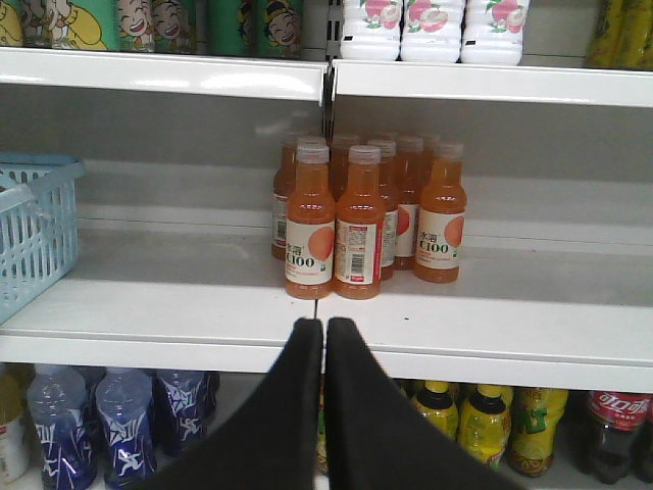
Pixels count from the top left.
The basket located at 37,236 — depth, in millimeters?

about 610 millimeters

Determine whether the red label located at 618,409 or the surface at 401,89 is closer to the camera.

the surface at 401,89

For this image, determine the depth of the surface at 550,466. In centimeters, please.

about 78.1 centimeters

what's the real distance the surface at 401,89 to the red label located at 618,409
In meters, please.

about 0.587 meters

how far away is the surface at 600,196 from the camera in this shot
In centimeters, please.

about 85.2 centimeters

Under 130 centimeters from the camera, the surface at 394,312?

yes

